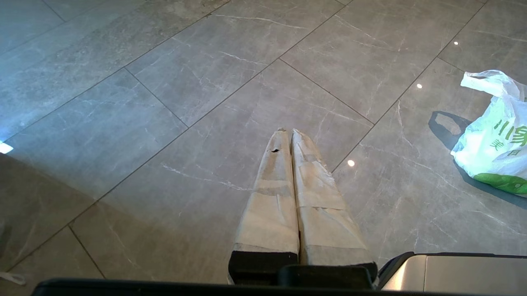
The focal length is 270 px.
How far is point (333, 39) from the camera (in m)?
1.03
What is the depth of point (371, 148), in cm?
81.4
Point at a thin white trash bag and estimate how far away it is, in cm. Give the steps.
Location: (489, 151)
Opposite edges: (488, 70), (488, 183)
Size in pixels = 183 - 70 = 113 px
True size ≈ 30.1 cm
Distance = focal length * true size / size in pixels = 270 * 30.1 / 113 = 71.9 cm
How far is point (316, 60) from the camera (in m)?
0.98
